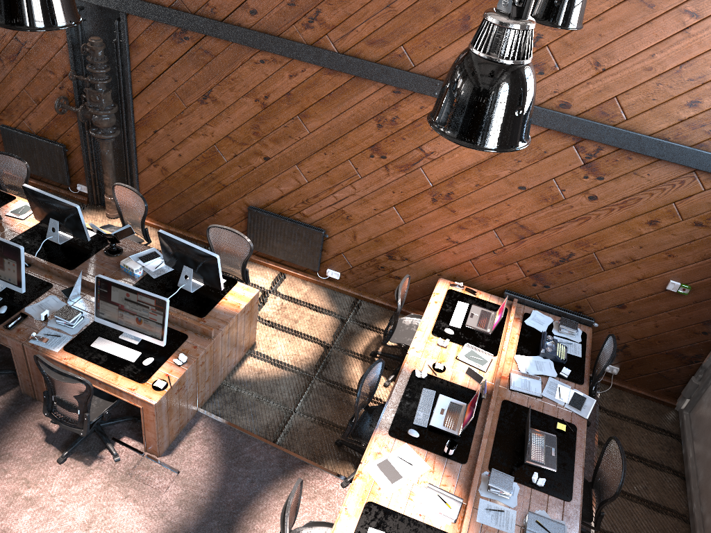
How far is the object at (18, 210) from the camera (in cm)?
686.3
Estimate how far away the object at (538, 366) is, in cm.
606.0
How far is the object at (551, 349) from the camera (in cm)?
623.9
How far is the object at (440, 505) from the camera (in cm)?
466.3
